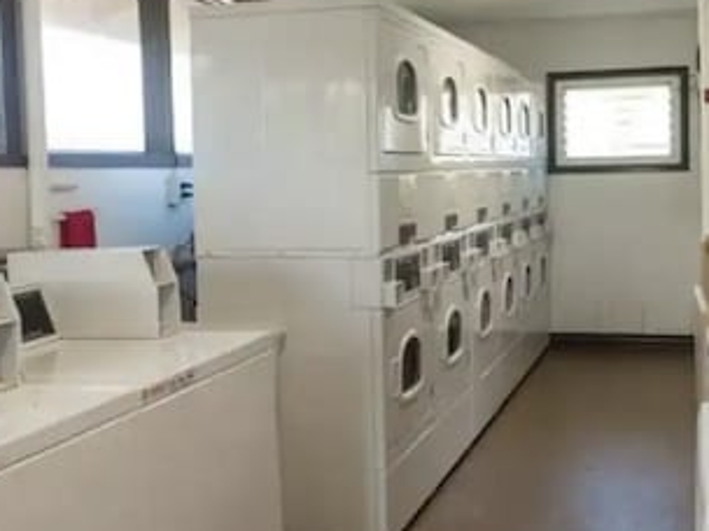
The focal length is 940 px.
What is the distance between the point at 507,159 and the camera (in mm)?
5428

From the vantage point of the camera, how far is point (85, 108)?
377 centimetres

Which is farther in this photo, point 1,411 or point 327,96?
point 327,96

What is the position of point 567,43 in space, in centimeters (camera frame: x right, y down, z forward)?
(158, -164, 672)

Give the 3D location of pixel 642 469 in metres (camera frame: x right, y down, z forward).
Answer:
(1.33, 0.94, 4.32)

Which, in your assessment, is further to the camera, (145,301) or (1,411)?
(145,301)

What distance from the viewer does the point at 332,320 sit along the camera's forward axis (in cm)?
342

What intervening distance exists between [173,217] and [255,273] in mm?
840

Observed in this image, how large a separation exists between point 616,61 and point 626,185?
35.6 inches

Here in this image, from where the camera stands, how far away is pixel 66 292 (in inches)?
105

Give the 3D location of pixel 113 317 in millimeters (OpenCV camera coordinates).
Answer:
(-655, 139, 2626)

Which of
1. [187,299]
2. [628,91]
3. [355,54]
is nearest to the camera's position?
[355,54]

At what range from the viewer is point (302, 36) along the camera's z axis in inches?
130

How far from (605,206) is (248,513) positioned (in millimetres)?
4913

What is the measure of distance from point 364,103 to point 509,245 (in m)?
2.39

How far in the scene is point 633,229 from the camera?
674cm

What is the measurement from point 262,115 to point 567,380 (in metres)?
3.39

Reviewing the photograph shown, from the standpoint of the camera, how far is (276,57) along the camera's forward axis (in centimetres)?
334

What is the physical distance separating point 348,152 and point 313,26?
46cm

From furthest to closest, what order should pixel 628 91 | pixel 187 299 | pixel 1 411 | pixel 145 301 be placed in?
pixel 628 91, pixel 187 299, pixel 145 301, pixel 1 411

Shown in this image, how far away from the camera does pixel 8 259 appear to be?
9.00 ft

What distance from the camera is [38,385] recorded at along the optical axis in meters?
2.10

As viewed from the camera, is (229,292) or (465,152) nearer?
(229,292)
